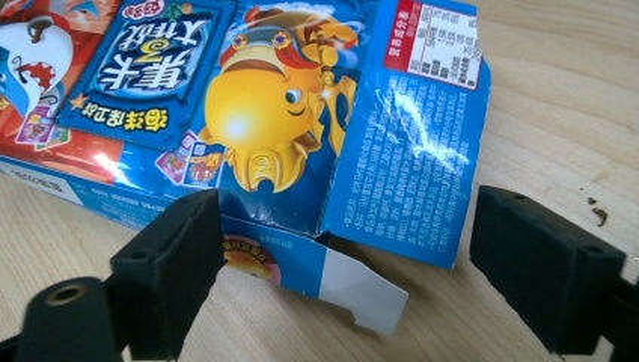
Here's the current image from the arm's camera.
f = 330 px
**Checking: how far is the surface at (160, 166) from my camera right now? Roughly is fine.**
Around 11 centimeters.

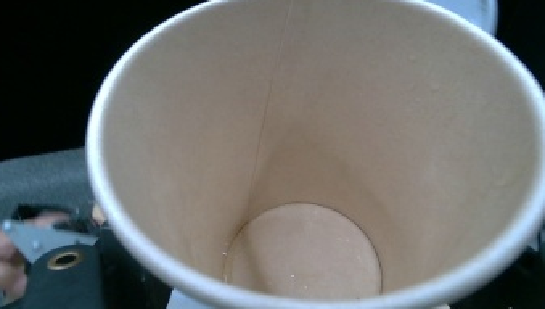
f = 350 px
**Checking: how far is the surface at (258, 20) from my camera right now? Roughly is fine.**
Around 9 centimeters.

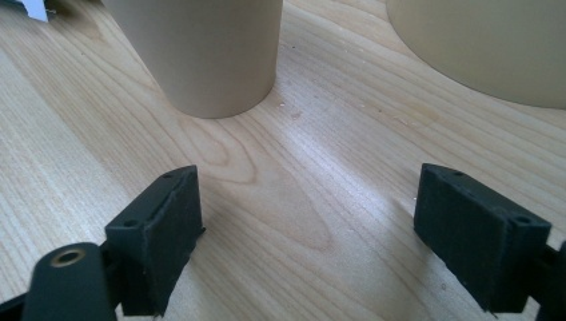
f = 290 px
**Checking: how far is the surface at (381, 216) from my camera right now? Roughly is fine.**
Around 10 centimeters.

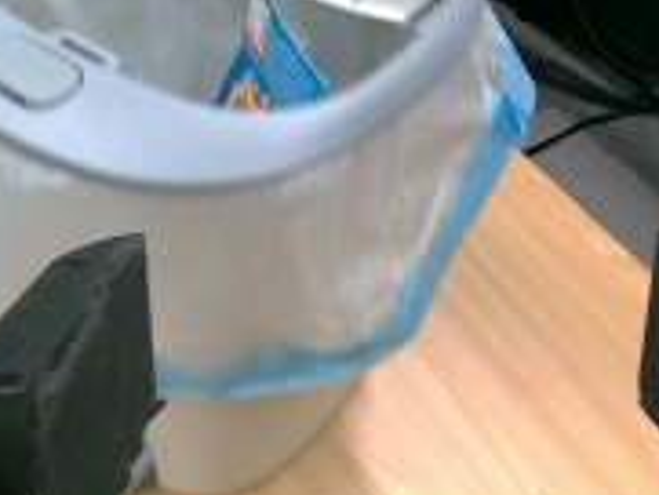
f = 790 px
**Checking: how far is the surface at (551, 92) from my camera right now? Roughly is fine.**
Around 185 centimeters.

